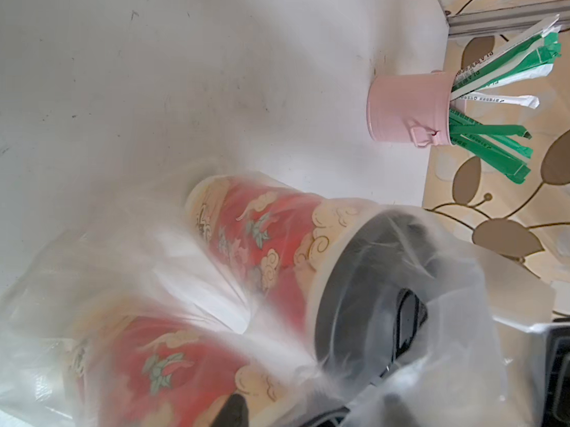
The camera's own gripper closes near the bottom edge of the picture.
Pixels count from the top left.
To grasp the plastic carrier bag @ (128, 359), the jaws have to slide left.
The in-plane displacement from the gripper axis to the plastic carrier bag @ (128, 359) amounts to 8.9 cm left and 4.1 cm down.
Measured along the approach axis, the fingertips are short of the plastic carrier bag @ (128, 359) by 5.4 cm.
